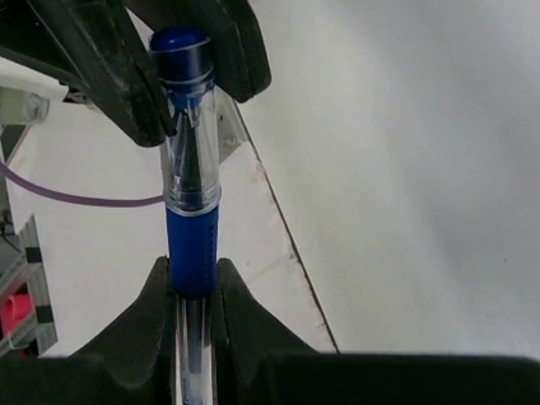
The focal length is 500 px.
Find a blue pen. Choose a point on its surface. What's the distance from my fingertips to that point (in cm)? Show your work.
Where the fingertips would meet: at (195, 266), depth ≈ 14.9 cm
Blue pen: at (180, 50), depth ≈ 7.1 cm
Ahead = object depth - fingertip depth = 7.1 - 14.9 = -7.8 cm
Right of the fingertips ≈ -0.1 cm
Down from the fingertips ≈ -4.2 cm
Straight-line distance = sqrt(ahead^2 + right^2 + down^2) = sqrt((-7.8)^2 + (-0.1)^2 + (-4.2)^2) = 8.9 cm
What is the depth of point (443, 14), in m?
0.363
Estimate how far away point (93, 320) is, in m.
0.734
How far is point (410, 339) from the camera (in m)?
0.372
